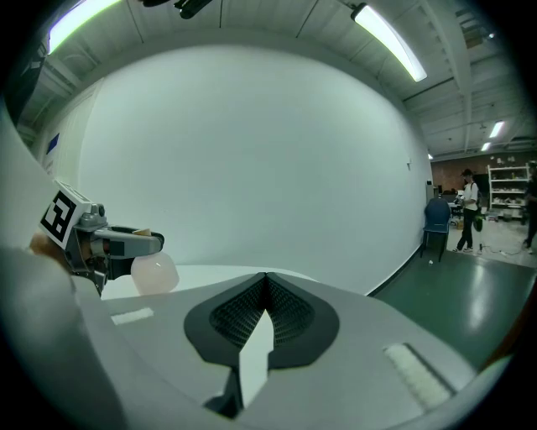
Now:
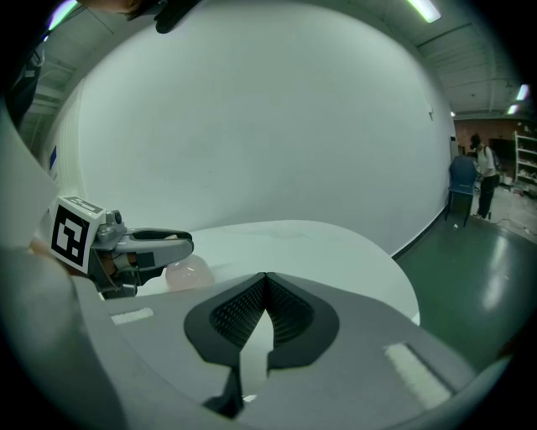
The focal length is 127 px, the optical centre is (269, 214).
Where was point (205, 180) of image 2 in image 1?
[201, 220]
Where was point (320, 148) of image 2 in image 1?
[303, 202]
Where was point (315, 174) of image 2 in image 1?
[297, 224]
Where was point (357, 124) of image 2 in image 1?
[337, 182]
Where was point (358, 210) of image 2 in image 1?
[333, 255]
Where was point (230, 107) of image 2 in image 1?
[232, 157]
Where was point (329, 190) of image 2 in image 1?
[308, 238]
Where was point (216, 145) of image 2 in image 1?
[215, 190]
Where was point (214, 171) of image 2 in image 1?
[210, 213]
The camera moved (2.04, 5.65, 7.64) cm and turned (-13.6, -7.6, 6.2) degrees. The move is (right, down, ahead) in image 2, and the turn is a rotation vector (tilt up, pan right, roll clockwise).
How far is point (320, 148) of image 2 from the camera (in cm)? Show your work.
Match in image 1: (303, 202)
Lens distortion: too large to triangulate
Depth: about 46.4 cm
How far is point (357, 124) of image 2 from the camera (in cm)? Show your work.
Match in image 1: (337, 182)
Lens distortion: too large to triangulate
Depth: about 45.1 cm
